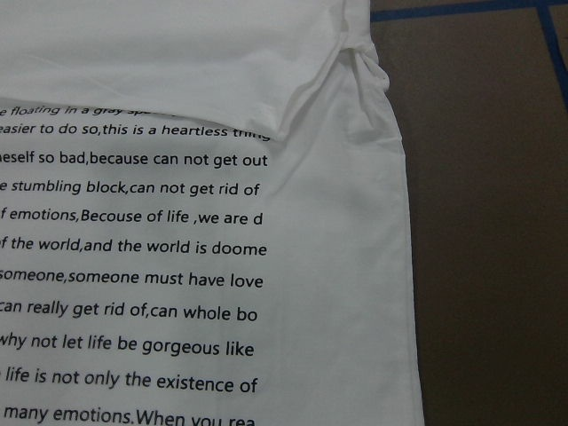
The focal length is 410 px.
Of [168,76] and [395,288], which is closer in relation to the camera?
[395,288]

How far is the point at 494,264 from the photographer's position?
0.282 m

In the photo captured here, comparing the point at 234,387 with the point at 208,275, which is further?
the point at 208,275

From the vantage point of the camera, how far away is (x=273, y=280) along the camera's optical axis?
0.285m

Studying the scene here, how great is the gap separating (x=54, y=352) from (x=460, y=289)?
0.278 m

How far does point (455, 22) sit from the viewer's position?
33.9 cm

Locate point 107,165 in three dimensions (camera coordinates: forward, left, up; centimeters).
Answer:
(31.4, 13.6, 3.5)

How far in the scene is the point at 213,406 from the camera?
26.3 cm

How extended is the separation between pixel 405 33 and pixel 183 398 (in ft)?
1.063

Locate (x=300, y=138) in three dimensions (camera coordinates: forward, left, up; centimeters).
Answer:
(31.5, -1.2, 5.7)

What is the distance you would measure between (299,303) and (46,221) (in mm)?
196

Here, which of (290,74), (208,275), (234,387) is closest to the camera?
(234,387)

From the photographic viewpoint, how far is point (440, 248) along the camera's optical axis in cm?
28.7

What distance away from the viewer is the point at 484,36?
333 millimetres

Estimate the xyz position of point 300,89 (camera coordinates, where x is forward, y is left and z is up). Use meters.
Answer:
(0.325, -0.012, 0.097)

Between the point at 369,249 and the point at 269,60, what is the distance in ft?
0.569

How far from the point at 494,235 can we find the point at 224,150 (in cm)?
20.4

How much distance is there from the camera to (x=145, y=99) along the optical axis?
1.074 feet

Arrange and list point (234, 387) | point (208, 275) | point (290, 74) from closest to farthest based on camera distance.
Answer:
point (234, 387)
point (208, 275)
point (290, 74)

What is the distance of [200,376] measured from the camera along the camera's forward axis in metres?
0.269

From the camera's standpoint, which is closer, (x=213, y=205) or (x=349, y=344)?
(x=349, y=344)

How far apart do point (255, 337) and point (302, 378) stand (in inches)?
1.58

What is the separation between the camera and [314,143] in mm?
312
